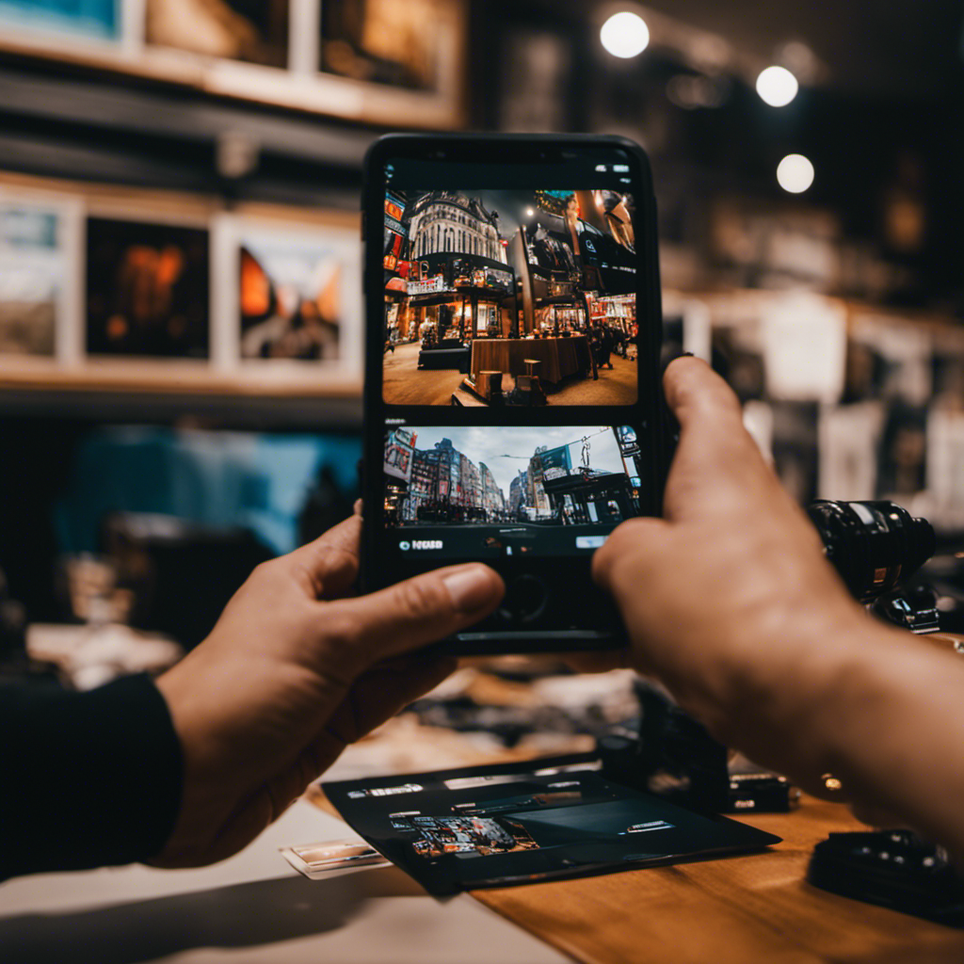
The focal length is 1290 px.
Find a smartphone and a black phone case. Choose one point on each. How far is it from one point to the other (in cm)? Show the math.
Smartphone: at (512, 369), depth ≈ 38.2 cm
Black phone case: at (375, 427), depth ≈ 38.2 cm
Gap in the image plane ≈ 4.4 cm
Depth gap = 38.2 − 38.2 = 0.0 cm
Total distance = √(gap in the image plane² + depth gap²) = √(4.4² + 0.0²) = 4.4 cm
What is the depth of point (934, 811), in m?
0.276
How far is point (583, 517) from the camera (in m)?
0.384
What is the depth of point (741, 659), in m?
0.299
